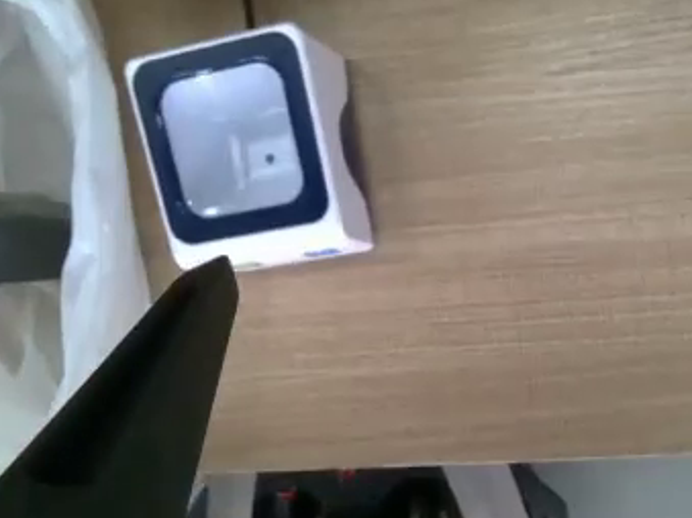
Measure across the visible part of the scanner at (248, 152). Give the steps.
Actual span ~ 10.9 cm
Edge pixels: (229, 34), (267, 266)
Span in pixels = sqrt((267 - 229)**2 + (266 - 34)**2) = 235 px
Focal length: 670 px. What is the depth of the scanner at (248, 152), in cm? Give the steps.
Depth = focal length * actual span / span in pixels = 670 * 10.9 / 235 = 31.1 cm
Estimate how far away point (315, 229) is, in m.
0.316
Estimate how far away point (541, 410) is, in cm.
36.1
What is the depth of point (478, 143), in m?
0.356
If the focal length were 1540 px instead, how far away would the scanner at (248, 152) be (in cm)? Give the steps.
Depth = focal length * actual span / span in pixels = 1540 * 10.9 / 235 = 71.4 cm
